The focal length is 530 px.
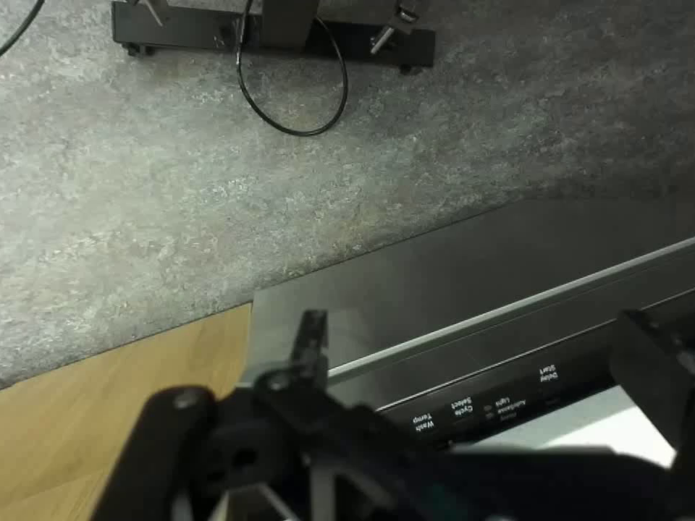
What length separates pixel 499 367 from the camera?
379 millimetres

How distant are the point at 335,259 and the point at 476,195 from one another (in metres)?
0.355

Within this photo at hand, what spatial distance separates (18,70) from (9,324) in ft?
1.644

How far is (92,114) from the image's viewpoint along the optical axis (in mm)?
1074

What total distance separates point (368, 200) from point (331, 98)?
0.230 metres

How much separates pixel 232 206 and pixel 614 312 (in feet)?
2.884

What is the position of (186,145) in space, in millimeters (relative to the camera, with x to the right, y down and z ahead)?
(-332, -237, 1110)

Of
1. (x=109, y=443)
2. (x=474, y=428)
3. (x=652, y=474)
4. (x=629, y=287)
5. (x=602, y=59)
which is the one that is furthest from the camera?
(x=602, y=59)

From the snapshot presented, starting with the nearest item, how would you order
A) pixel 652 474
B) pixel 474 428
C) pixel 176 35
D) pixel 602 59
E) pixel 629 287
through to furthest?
pixel 652 474 → pixel 474 428 → pixel 629 287 → pixel 176 35 → pixel 602 59

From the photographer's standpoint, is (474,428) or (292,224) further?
(292,224)

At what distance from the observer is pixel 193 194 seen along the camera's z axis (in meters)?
1.125

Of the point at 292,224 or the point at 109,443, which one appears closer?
the point at 109,443

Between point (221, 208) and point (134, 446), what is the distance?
3.529 ft

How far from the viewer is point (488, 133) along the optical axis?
3.911 ft

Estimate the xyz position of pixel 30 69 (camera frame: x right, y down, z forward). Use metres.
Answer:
(-0.609, -0.368, 1.046)

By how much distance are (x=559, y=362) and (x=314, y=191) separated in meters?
0.838

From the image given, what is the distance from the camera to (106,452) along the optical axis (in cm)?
54.9

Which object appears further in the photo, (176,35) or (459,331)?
(176,35)

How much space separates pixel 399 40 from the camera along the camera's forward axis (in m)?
1.100

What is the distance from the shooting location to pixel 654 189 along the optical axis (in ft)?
4.184

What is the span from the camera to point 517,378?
38.0 centimetres

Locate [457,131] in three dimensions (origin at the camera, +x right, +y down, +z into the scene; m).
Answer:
(0.246, -0.290, 1.182)

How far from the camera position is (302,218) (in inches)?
45.83
